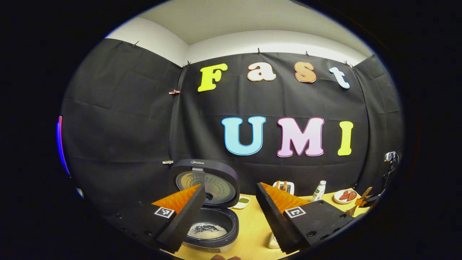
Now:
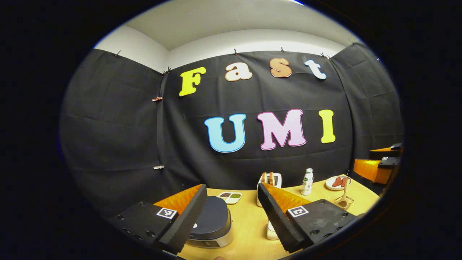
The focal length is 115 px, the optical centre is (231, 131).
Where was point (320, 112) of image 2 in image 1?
[341, 123]
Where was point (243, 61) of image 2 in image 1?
[267, 61]
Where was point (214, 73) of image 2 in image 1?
[236, 71]
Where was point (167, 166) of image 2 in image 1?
[176, 162]
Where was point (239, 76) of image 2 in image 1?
[262, 77]
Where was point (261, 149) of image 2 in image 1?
[277, 155]
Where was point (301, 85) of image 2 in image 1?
[324, 92]
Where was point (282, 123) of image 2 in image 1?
[302, 131]
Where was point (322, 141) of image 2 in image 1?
[339, 153]
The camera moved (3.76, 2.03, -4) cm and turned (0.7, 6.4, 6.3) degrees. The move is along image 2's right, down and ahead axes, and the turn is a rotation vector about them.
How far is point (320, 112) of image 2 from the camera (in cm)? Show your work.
Same point in image 1: (341, 123)
Lens distortion: too large to triangulate
Depth by eye ≈ 68.9 cm
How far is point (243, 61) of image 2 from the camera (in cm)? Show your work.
Same point in image 1: (267, 61)
Lens distortion: too large to triangulate
Depth by eye ≈ 89.1 cm
